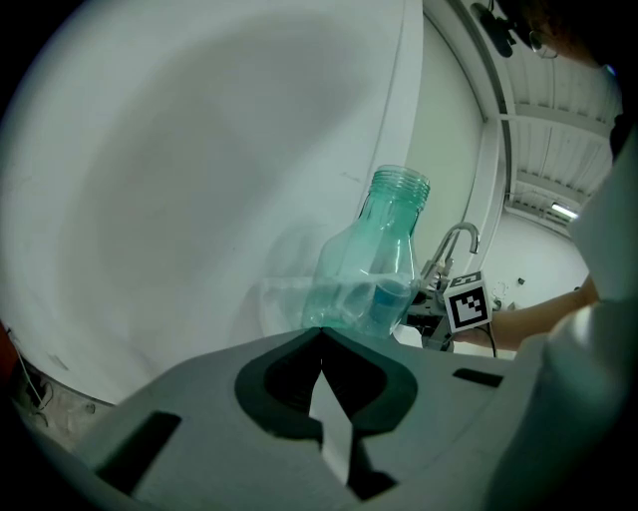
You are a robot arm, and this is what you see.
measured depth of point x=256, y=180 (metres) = 0.182
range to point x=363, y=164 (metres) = 0.240
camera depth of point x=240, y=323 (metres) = 0.256
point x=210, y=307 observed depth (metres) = 0.217
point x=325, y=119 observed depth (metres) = 0.183
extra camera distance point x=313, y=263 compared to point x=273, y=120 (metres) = 0.119
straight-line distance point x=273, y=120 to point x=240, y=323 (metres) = 0.342
